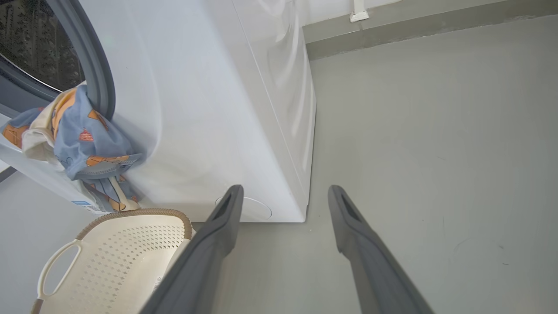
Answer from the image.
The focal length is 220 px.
<question>Measure the spot at (74, 194) to the wall skirting at (414, 30), straight line.</question>
<answer>roughly 106.1cm</answer>
<question>Has the wall skirting at (414, 30) got more than 100cm of space between it and the camera?</question>
<answer>no</answer>
<question>I want to know how far the spot at (198, 250) is from the spot at (173, 234).</question>
<answer>Best guess: 42.1cm.</answer>
<question>Is the spot at (198, 250) nearer to the point the photo was taken from than the spot at (303, 49)?</question>
<answer>yes</answer>
